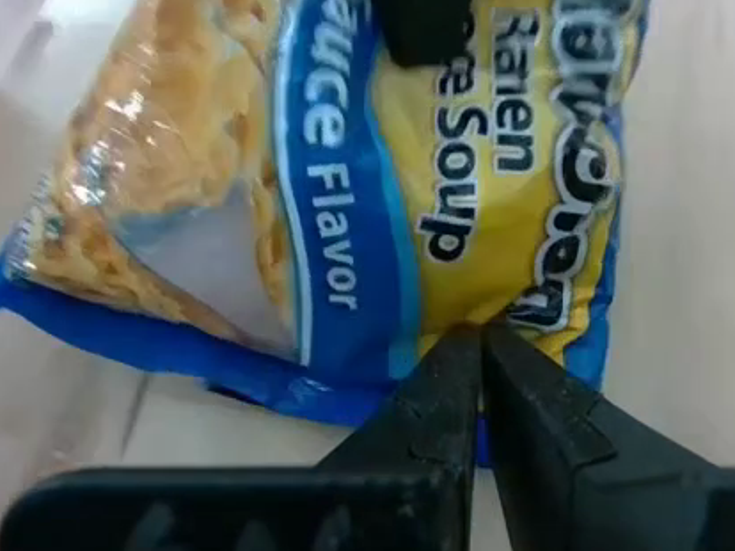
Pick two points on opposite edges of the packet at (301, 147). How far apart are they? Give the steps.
Actual span ≈ 9.5 cm
Edge pixels: (73, 118), (621, 189)
Span in pixels = sqrt((621 - 73)^2 + (189 - 118)^2) = 553 px
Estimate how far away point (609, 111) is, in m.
0.091
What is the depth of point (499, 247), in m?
0.093
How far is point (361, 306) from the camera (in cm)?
9.6
